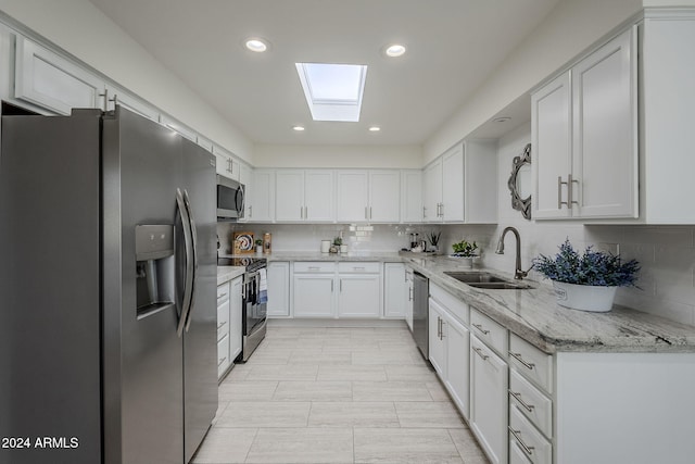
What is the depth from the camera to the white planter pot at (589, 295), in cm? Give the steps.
Opposite edges: (553, 291), (615, 297)
Actual size parallel to the image plane ≈ 28.4 cm
Size in pixels = √((615 − 553)² + (297 − 291)²) = 62 px
Focal length ≈ 310 px
Depth = focal length × actual size ÷ size in pixels = 310 × 28.4 ÷ 62 = 142.0 cm
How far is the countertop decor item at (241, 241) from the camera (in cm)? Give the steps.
Opposite edges: (243, 231), (243, 254)
Actual size parallel to the image plane ≈ 33.0 cm
Size in pixels = 254 − 231 = 23 px
Depth = focal length × actual size ÷ size in pixels = 310 × 33.0 ÷ 23 = 444.8 cm
